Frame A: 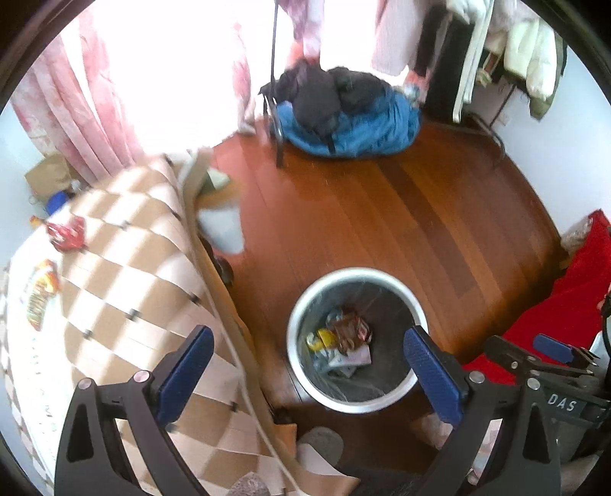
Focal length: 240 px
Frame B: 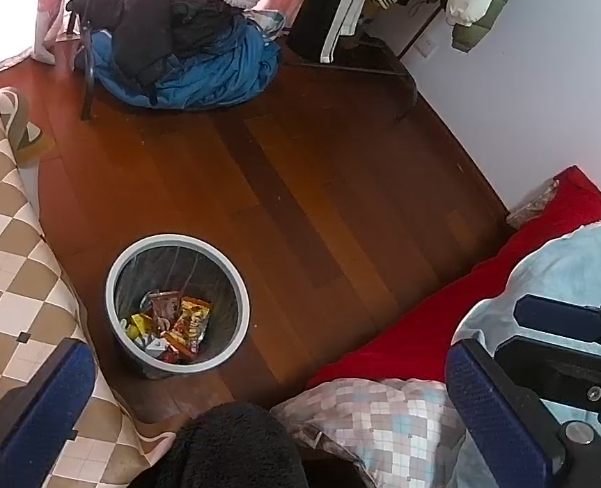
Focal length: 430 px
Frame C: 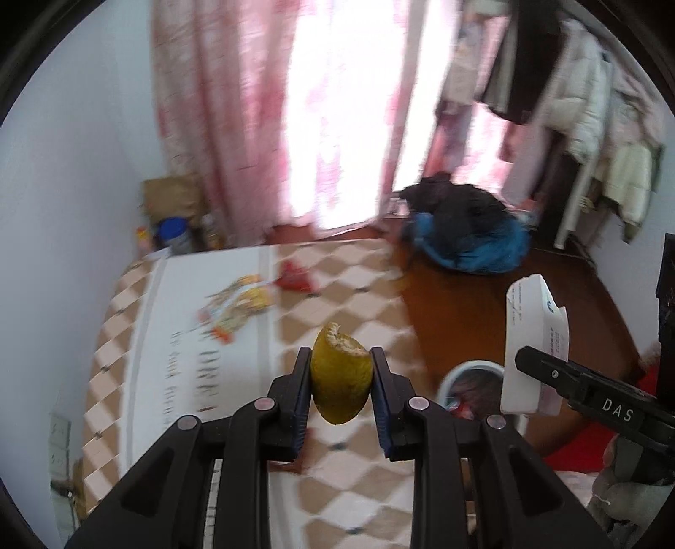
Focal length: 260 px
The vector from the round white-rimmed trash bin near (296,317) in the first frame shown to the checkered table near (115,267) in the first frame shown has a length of 0.28 metres.
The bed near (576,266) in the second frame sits 0.77 metres from the camera.
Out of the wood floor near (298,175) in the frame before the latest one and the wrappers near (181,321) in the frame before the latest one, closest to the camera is the wrappers.
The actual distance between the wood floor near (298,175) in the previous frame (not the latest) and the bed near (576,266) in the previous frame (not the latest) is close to 0.89 metres.
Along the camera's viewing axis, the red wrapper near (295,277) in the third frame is 0.42 metres out.
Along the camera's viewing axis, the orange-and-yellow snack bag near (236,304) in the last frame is 0.35 metres out.
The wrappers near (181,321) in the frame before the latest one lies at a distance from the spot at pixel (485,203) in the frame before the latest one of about 1.56 metres.
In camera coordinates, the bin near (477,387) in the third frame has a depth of 0.59 metres.
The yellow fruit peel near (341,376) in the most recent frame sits 0.09 metres from the camera.
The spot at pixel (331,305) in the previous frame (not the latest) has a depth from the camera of 1.19 metres.
